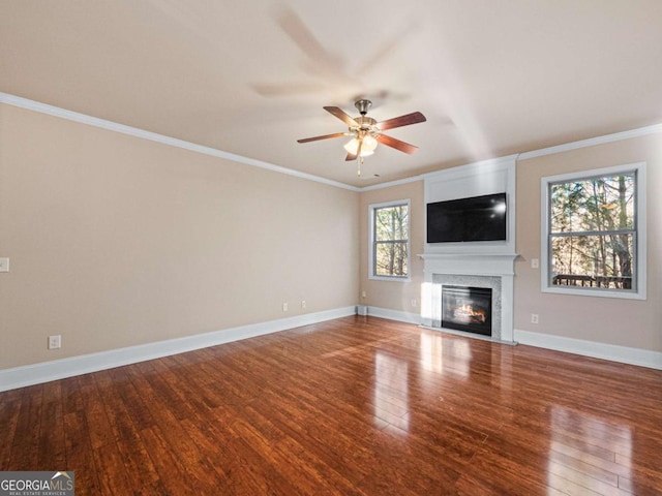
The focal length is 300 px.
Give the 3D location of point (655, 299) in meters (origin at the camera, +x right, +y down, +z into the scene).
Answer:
(3.68, 0.58, 3.42)

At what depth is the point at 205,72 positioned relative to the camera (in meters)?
2.46

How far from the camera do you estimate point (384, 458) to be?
6.22 ft

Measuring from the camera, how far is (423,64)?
2338 millimetres

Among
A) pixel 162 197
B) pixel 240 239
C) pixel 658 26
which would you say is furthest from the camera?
pixel 240 239

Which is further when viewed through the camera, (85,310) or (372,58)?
(85,310)

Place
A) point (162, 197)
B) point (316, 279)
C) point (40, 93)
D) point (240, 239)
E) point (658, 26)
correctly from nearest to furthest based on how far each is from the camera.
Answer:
1. point (658, 26)
2. point (40, 93)
3. point (162, 197)
4. point (240, 239)
5. point (316, 279)

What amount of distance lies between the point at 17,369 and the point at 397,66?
4368mm

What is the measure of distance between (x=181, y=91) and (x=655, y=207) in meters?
5.19

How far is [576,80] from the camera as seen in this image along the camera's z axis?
2.51 meters

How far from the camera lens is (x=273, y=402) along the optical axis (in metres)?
2.61

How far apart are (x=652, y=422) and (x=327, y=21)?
3.75 meters

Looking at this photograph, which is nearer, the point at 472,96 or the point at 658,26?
the point at 658,26

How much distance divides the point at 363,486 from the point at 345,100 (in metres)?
3.00

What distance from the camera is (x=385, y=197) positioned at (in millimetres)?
6102

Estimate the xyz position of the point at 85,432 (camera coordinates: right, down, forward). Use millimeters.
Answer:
(-1761, 1324, 2160)

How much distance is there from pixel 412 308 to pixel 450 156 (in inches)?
108

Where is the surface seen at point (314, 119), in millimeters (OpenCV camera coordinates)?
(-176, -1411, 3301)

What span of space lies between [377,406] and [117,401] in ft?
7.36

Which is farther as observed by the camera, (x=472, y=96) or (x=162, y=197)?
(x=162, y=197)

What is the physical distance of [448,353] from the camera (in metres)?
3.88

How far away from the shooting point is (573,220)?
4.02 metres

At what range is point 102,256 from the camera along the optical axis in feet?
11.0
